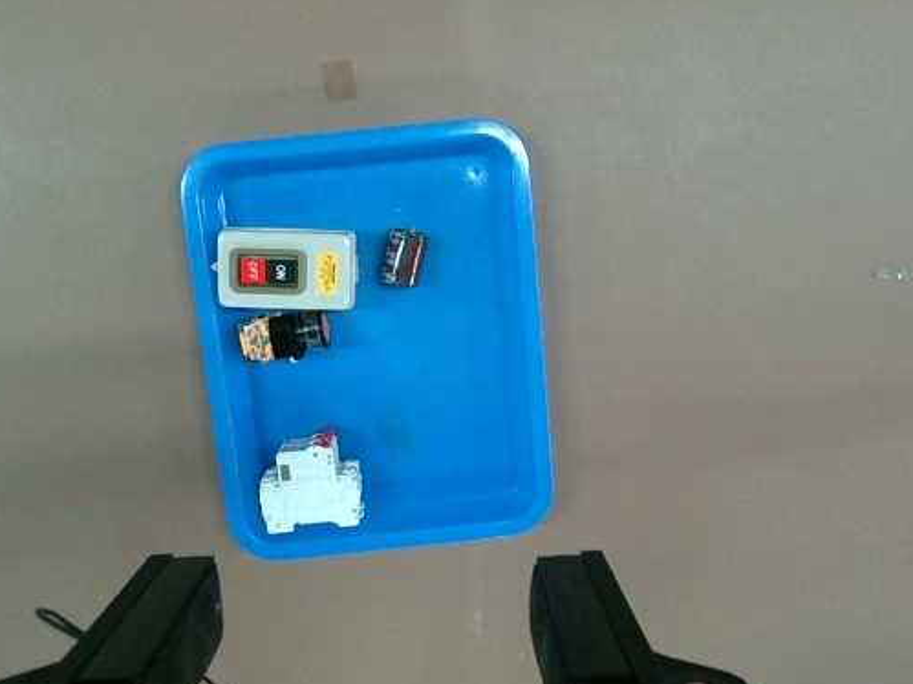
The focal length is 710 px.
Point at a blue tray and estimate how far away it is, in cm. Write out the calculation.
Location: (429, 379)
Opposite edges: (350, 131), (392, 548)
Span in pixels = √((392 − 350)² + (548 − 131)²) = 419 px
Actual span ≈ 33.0 cm
Distance from the camera = focal length × actual span / span in pixels = 710 × 33.0 / 419 = 55.9 cm
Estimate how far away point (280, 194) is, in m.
0.559
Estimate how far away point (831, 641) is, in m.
0.635
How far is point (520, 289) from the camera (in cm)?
54.9
